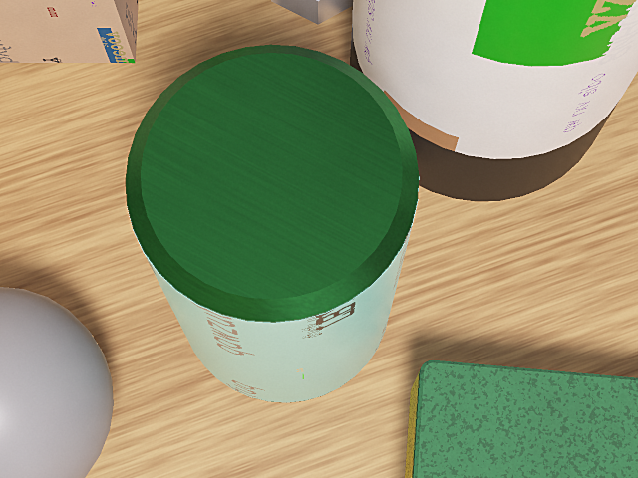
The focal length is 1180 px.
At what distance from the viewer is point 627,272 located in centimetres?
38.0

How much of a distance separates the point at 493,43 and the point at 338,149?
0.05 metres

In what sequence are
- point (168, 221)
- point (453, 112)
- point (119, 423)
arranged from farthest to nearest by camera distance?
point (119, 423)
point (453, 112)
point (168, 221)

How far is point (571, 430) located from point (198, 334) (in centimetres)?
10.8

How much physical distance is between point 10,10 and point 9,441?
0.453ft

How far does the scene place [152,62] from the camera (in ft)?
1.32

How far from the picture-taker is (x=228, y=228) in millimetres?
257

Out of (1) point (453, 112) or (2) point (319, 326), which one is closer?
(2) point (319, 326)

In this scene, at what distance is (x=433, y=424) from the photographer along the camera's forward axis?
327 millimetres

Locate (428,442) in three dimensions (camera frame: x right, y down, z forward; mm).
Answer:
(30, 56, 326)

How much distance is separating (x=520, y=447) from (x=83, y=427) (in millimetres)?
120

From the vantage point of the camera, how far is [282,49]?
271 mm

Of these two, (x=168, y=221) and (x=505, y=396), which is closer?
(x=168, y=221)

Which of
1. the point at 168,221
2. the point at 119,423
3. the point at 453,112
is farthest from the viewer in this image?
the point at 119,423

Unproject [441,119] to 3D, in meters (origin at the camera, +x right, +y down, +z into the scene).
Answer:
(0.034, -0.034, 0.333)

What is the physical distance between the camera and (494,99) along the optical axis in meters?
0.31

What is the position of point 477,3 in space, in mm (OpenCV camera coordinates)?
(36, -53, 266)

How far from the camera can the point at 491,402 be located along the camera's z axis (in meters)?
0.33

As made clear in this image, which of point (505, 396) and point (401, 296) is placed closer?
point (505, 396)

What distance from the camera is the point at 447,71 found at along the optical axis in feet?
1.00

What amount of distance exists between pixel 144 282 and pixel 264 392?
0.06m

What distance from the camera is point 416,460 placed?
1.065 ft
